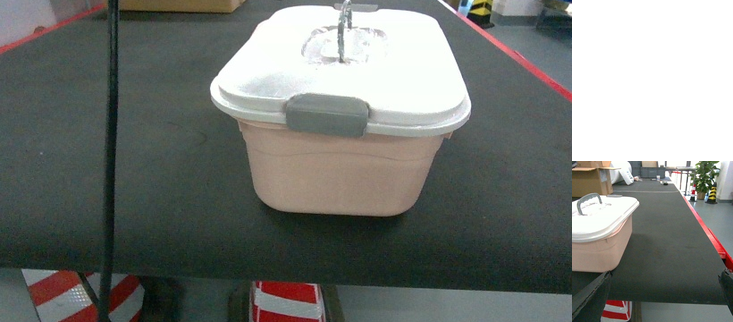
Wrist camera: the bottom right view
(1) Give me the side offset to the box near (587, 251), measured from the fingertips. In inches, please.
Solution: 7.1in to the left
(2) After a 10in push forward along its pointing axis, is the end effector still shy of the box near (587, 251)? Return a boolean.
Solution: False
